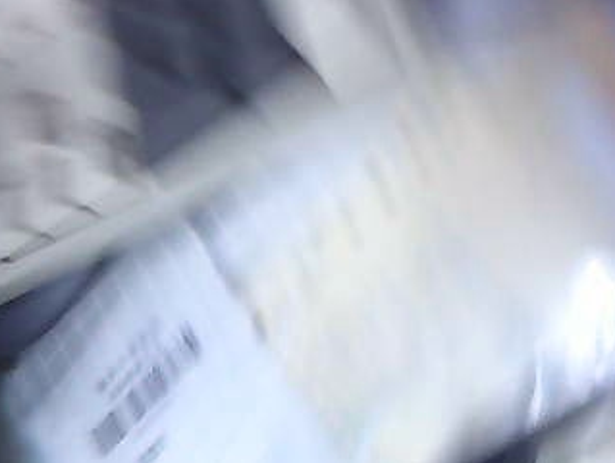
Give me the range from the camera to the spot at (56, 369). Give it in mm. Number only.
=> 283
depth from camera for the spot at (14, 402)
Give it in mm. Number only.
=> 292
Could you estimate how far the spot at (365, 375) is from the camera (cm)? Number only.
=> 22.0
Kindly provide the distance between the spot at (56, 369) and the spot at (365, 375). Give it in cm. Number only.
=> 11.4
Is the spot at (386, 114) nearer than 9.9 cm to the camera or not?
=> no
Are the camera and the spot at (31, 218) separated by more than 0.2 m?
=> yes
